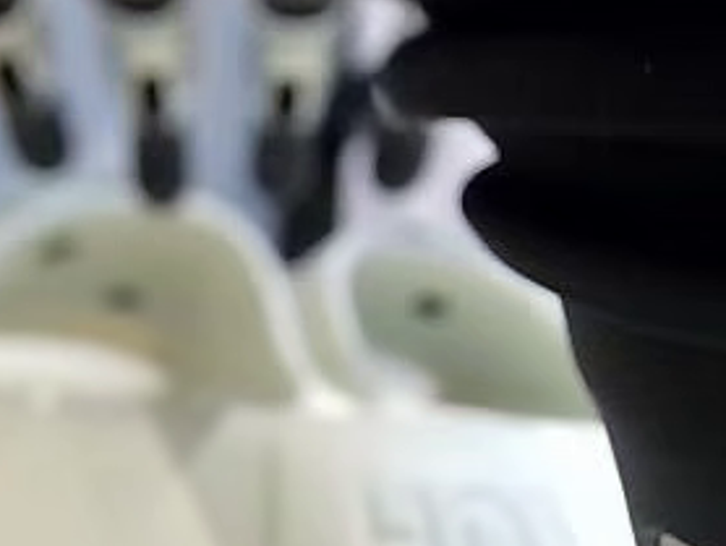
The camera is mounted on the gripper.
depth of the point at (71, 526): 0.127 m
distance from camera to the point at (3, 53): 0.134 m
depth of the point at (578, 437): 0.155 m
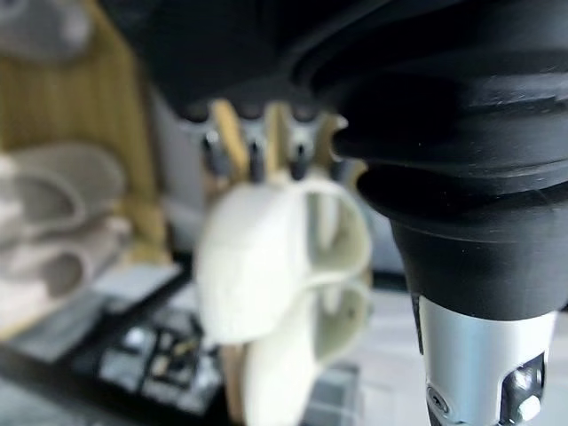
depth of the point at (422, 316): 0.100 m
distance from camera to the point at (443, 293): 0.086 m
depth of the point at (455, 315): 0.087 m
